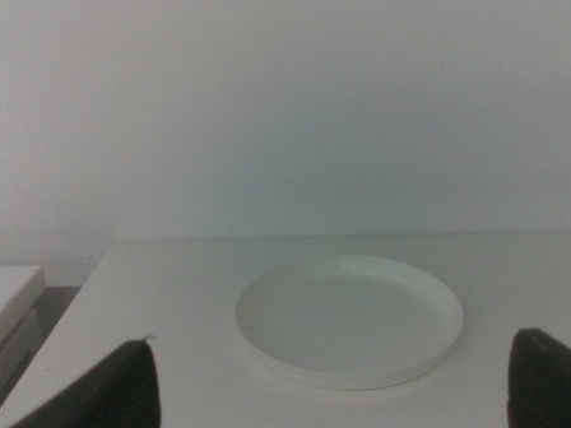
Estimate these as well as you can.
[request] Would you say the white bowl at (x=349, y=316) is left or right of the gripper?
[reply] right
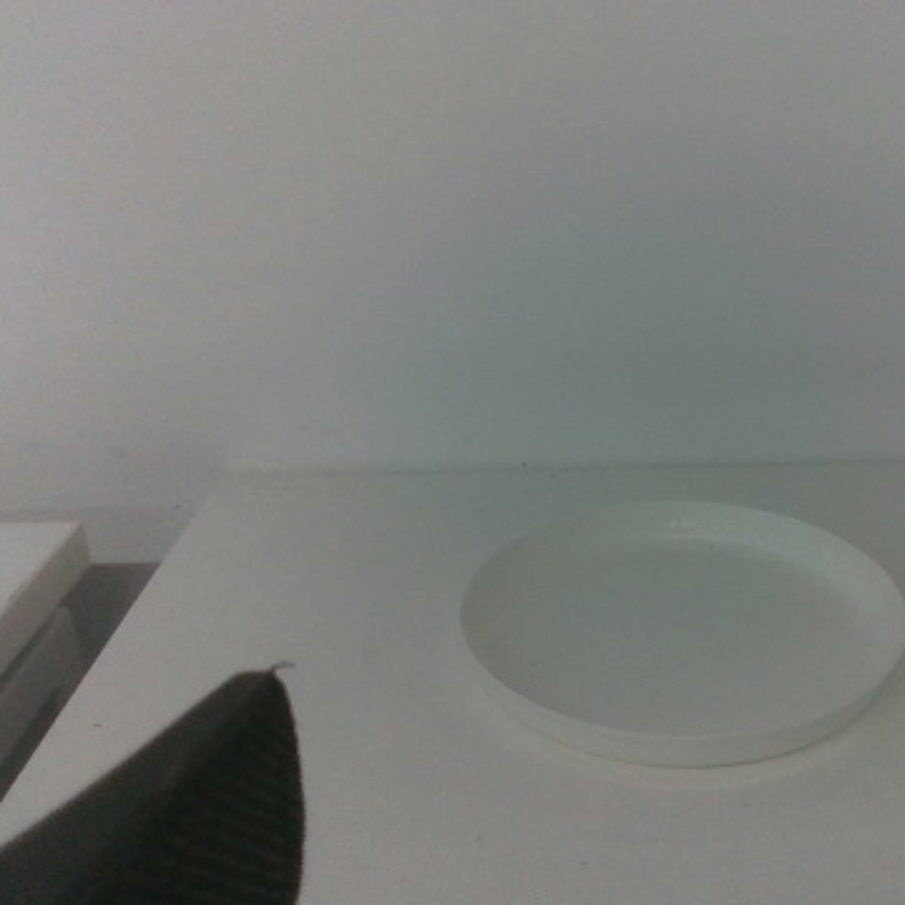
[request] Would you say the white bowl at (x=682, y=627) is left or right of the gripper?
[reply] right
